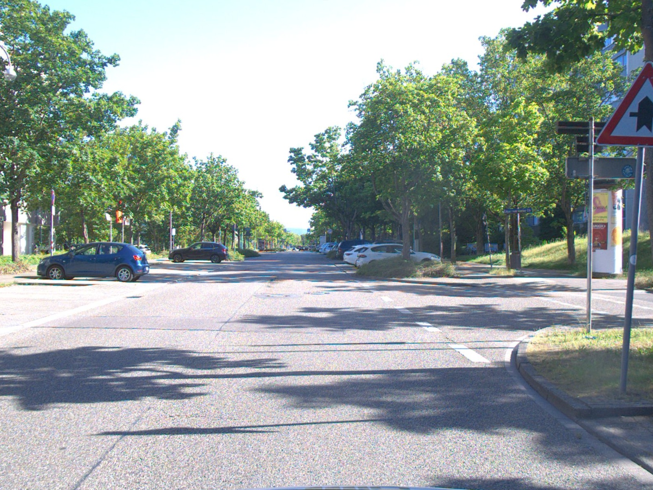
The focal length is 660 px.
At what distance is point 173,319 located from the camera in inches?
508

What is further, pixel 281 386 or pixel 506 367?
pixel 506 367

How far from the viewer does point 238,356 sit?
347 inches

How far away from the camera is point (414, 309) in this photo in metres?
15.5

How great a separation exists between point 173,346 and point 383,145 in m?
19.7

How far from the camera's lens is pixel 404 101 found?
27876 millimetres

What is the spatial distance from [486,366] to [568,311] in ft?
26.5

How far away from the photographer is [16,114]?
2434 cm

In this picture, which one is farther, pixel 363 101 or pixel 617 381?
pixel 363 101

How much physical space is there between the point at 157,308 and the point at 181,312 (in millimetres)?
1247

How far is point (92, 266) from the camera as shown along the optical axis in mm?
24210

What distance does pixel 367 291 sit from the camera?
21.0 meters

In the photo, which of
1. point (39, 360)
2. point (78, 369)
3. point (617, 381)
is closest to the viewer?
point (617, 381)

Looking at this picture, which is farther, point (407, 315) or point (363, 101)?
point (363, 101)

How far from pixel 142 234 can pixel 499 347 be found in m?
71.5

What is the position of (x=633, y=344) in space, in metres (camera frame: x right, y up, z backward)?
(4.28, -1.33, -9.22)

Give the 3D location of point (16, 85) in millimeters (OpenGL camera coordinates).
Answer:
(-11695, 5761, -24807)

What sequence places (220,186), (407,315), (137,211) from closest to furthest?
1. (407,315)
2. (137,211)
3. (220,186)

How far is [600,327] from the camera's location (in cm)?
1171

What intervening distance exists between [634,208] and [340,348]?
210 ft

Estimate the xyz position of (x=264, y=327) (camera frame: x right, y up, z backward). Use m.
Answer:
(-1.12, -1.41, -11.86)

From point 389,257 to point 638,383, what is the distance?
26785 mm

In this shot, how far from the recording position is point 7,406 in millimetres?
6131
